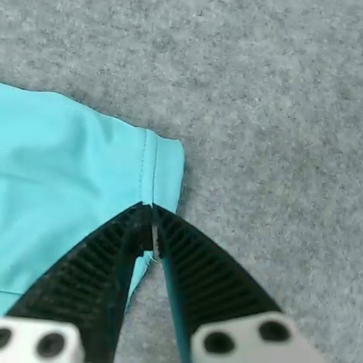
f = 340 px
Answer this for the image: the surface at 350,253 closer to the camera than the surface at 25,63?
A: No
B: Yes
A: No
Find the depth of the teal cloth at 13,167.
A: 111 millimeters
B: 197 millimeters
B: 197 millimeters
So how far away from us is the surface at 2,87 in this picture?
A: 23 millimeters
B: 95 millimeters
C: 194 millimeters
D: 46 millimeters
C: 194 millimeters
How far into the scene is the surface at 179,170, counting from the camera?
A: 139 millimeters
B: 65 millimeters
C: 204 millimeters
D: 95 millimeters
C: 204 millimeters
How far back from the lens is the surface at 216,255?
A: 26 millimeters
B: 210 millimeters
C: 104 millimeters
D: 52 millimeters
C: 104 millimeters
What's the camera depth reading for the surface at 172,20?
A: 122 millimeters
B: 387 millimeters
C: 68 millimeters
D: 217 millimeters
D: 217 millimeters
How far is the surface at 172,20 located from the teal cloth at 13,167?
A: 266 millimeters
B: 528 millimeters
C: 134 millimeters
C: 134 millimeters
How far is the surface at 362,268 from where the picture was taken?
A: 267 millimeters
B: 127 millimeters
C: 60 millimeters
A: 267 millimeters
